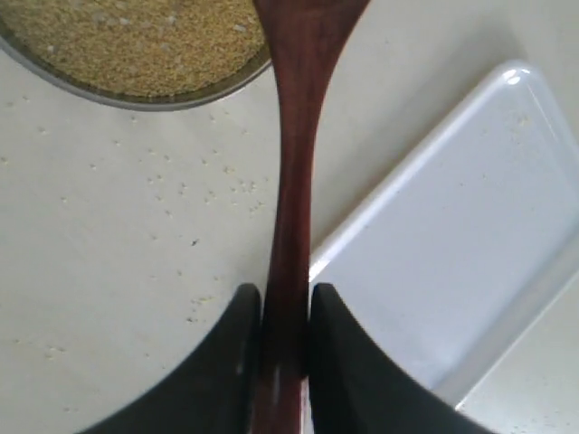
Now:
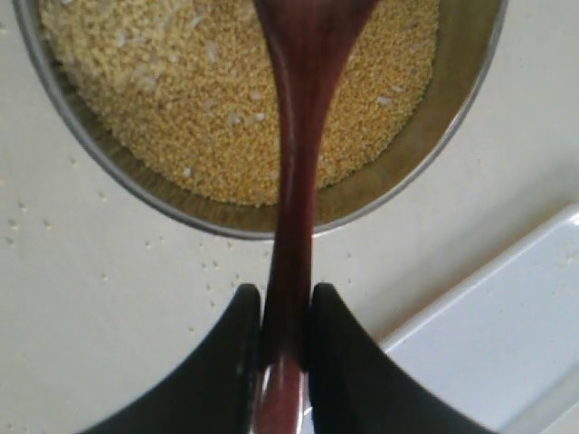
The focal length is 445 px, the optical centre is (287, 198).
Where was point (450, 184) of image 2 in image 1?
[363, 68]
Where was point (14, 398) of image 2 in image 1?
[19, 315]
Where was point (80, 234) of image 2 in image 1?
[32, 164]
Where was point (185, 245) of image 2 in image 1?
[126, 162]
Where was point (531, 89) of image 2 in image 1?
out of view
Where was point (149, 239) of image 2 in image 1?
[93, 160]
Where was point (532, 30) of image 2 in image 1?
out of view
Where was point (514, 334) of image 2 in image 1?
[485, 206]
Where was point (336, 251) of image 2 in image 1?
[270, 149]
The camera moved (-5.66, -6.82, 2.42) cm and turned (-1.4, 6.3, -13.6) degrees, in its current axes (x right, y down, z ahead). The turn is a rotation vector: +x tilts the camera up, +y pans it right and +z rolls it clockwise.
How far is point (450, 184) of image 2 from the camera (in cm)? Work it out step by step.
Match in image 1: (363, 68)
Lens distortion: small
Corrected for the turn = (363, 68) rotated by (1.4, -6.3, 13.6) degrees = (343, 74)
Shift in y = 74 - 184 = -110 px
Pixels from centre = 74 - 198 = -124 px
Depth = (focal length × move down - pixels from centre × move ahead) / shift = (445 × (-6.82) - (-124) × 2.42) / (-110) = (-3034.9 - (-300.08)) / (-110) = -2734.82 / (-110) = 24.9 cm
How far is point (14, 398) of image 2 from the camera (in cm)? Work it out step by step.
Match in image 1: (19, 315)
Lens distortion: small
Corrected for the turn = (19, 315) rotated by (1.4, -6.3, 13.6) degrees = (-72, 235)
Shift in y = 235 - 398 = -163 px
Pixels from centre = 235 - 198 = 37 px
Depth = (focal length × move down - pixels from centre × move ahead) / shift = (445 × (-6.82) - 37 × 2.42) / (-163) = (-3034.9 - 89.54) / (-163) = -3124.44 / (-163) = 19.2 cm
